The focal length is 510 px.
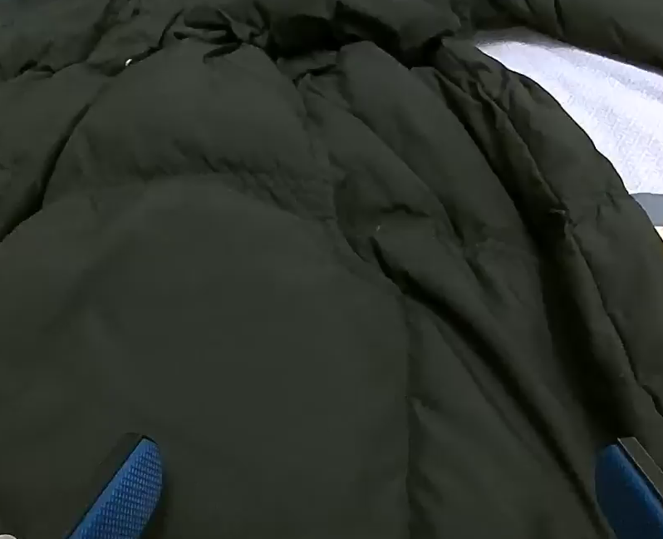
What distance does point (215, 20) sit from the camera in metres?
0.281

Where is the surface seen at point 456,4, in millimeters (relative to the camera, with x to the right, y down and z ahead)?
(71, -158, 269)

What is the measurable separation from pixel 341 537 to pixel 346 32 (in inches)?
9.97

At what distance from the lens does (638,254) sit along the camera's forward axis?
160 millimetres

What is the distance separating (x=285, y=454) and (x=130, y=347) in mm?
52

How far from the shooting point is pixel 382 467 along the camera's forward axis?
13.6cm

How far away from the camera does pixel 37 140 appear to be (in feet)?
0.669

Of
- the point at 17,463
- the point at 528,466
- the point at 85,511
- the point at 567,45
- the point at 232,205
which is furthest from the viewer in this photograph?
the point at 567,45

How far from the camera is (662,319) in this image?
0.480ft

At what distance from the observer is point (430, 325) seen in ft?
0.565

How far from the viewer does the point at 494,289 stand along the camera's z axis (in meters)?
0.184

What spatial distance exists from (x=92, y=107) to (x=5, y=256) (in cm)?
9.4

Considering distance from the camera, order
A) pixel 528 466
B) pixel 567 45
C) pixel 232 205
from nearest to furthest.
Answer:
pixel 528 466
pixel 232 205
pixel 567 45

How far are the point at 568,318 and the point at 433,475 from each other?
0.242 ft

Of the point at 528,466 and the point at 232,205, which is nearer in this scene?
the point at 528,466

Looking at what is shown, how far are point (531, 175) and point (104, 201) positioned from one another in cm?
16.8

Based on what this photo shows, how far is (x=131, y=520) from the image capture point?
0.090 m

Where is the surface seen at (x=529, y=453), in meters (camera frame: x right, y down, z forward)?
(0.060, 0.056, 0.141)

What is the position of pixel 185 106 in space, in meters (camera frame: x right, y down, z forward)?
(-0.061, -0.067, 0.199)

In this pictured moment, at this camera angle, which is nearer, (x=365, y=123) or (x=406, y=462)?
(x=406, y=462)

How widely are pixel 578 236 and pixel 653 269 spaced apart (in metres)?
0.031

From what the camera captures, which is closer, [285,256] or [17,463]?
[17,463]

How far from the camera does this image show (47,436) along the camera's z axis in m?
0.119
